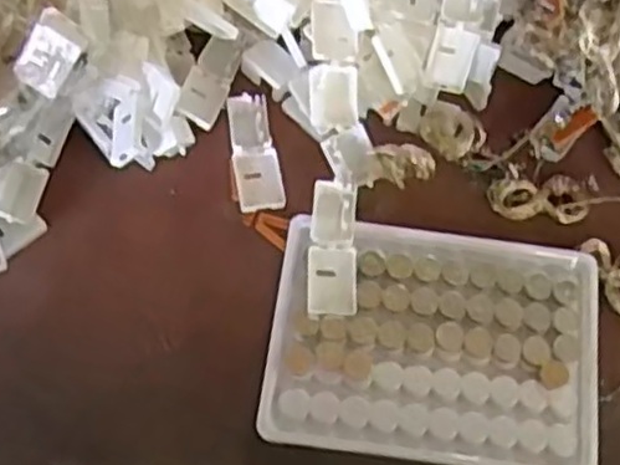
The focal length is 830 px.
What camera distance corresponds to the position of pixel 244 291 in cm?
34.6

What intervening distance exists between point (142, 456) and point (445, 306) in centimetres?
13.5

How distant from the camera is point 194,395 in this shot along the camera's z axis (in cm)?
33.6

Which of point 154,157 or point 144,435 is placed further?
point 154,157

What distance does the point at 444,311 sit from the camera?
0.33m

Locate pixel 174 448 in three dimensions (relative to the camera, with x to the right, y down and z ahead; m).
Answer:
(-0.054, 0.086, 0.330)

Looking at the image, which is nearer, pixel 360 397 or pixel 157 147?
pixel 360 397

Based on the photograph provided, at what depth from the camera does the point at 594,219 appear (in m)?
0.37

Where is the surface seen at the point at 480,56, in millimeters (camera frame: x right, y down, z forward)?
(75, -77, 363)

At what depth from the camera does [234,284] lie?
34.7 cm

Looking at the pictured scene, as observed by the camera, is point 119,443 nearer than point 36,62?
No

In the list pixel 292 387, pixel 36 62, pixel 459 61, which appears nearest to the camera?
pixel 36 62

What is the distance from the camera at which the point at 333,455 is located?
319 mm

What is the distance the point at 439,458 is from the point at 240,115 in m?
0.17

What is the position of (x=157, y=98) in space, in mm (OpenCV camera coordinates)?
(-62, -54, 342)

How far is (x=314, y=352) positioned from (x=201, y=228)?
7.5 centimetres

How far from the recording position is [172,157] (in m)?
0.38

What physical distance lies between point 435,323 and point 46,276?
0.539ft

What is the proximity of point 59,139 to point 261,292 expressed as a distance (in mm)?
112

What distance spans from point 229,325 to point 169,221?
54mm

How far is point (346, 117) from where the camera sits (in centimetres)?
36.0

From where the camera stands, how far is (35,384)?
34.1 centimetres

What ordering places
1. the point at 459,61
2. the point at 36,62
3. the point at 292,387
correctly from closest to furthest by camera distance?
the point at 36,62 → the point at 292,387 → the point at 459,61
